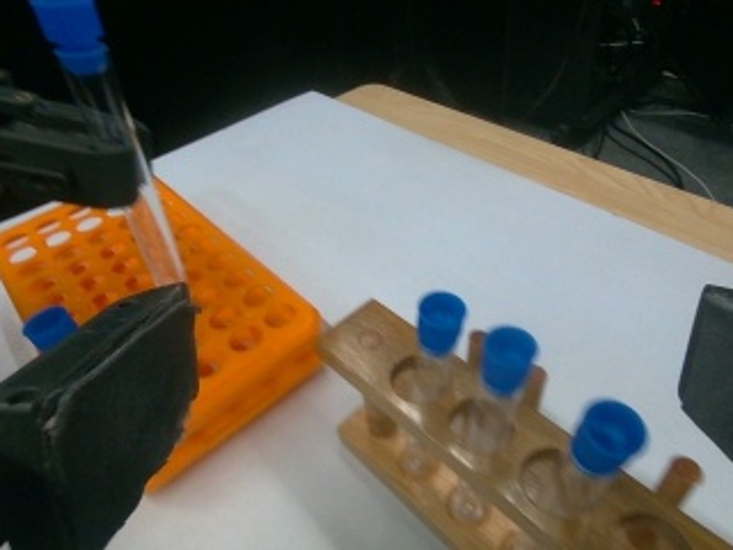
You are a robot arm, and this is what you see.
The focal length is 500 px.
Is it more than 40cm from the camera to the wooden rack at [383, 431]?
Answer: No.
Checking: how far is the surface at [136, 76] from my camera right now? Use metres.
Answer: About 0.997m from the camera.
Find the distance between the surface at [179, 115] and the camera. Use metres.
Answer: 1.105m or so.
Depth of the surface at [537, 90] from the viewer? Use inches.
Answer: Its depth is about 59.7in.
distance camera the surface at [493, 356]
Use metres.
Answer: Depth: 0.146m.
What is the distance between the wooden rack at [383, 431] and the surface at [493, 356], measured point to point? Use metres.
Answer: ~0.119m
